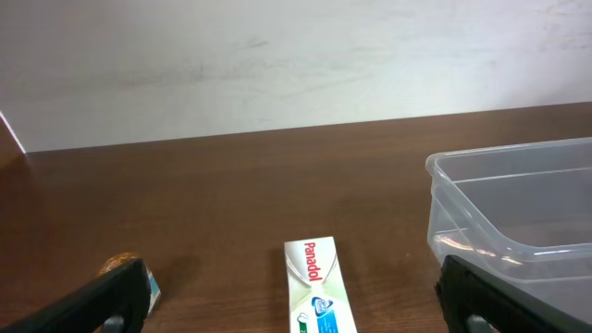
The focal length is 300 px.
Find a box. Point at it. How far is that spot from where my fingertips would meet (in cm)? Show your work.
Where the fingertips would meet: pixel (293, 273), depth ≈ 9.5 cm
Box: pixel (319, 303), depth ≈ 23.9 cm
Ahead = object depth − fingertip depth = 23.9 − 9.5 = 14.4 cm
Right of the fingertips ≈ 1.9 cm
Down from the fingertips ≈ 7.5 cm
Distance = √(ahead² + right² + down²) = √(14.4² + 1.9² + 7.5²) = 16.3 cm
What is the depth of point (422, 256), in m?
0.309
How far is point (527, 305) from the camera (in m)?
0.063
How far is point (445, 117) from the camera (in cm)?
61.0
